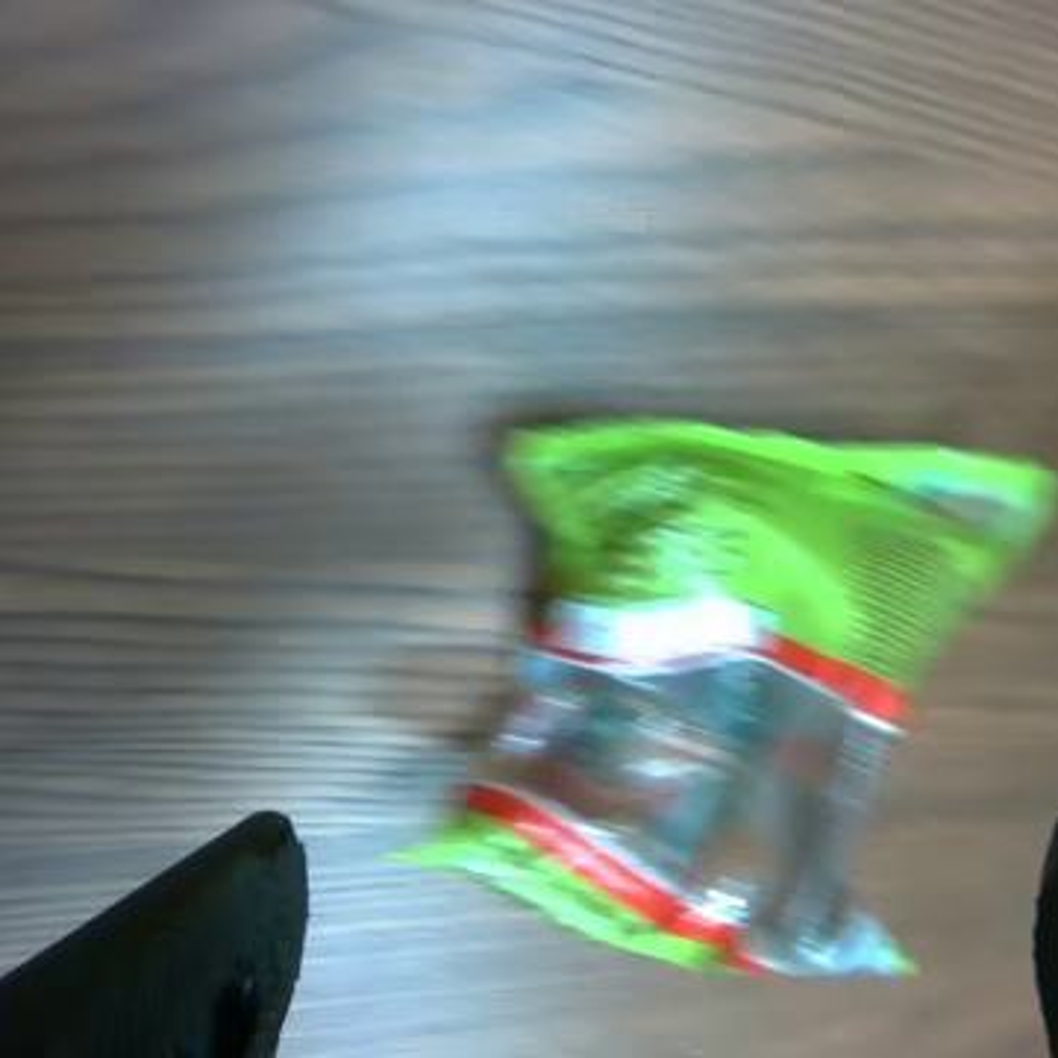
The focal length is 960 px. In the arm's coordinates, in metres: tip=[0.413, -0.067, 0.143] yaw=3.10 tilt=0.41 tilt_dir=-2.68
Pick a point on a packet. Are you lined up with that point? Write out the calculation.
Packet: at (768, 559)
Going straight down, the gripper lands at: (434, 519)
Offset right in the picture ≈ 0.072 m
Offset up in the picture ≈ -0.008 m
Picture right, in the arm's axes = (cos(yaw), sin(yaw)) = (cos(3.10), sin(3.10)) = (-0.999, 0.042)
Picture up, in the arm's axes = (-sin(yaw), cos(yaw)) = (-0.042, -0.999)
Move = offset right × picture right + offset up × picture up = 0.072 × (-0.999, 0.042) + (-0.008) × (-0.042, -0.999) = (-0.072, 0.011) m
Target = tip + move = (0.413, -0.067) + (-0.072, 0.011) = (0.341, -0.056) m
Length of the move = √((-0.072)² + 0.011²) = 0.073 m
Lined up (within 0.02 m)? 0.073 ≥ 0.02, so no
